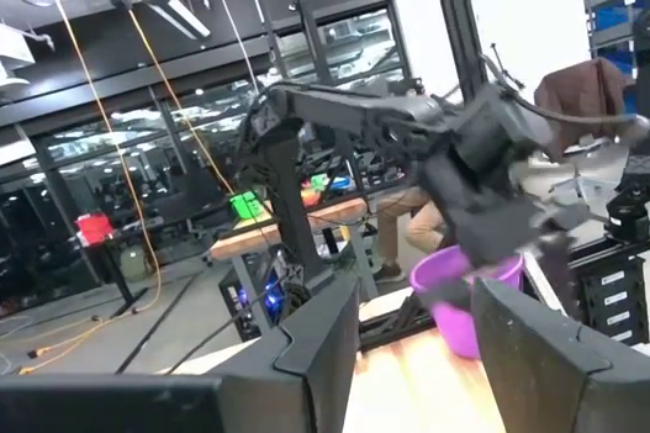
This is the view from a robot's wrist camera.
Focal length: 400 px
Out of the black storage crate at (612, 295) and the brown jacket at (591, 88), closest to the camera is the black storage crate.
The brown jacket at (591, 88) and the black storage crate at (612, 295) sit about 2.773 m from each other.
